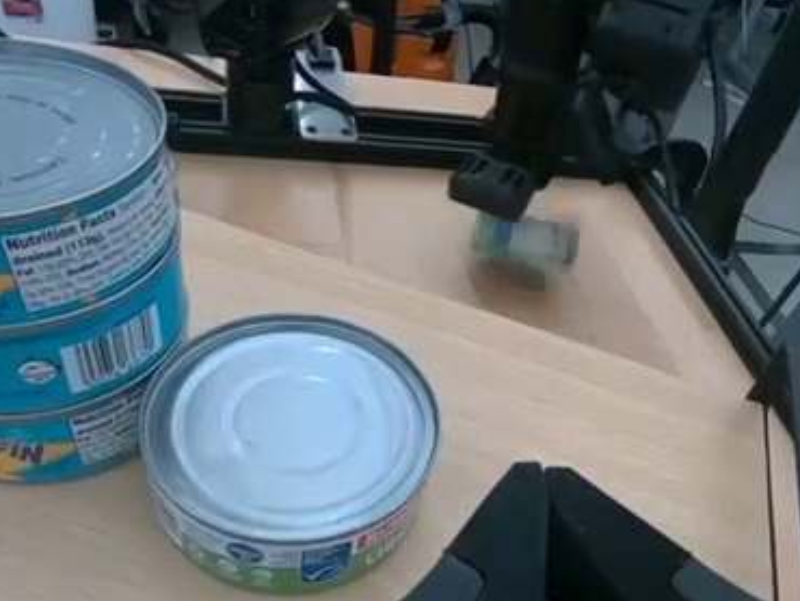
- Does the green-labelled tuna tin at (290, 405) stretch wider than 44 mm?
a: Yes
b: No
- a: Yes
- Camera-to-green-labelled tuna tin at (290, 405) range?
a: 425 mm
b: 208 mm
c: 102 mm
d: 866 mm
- b: 208 mm
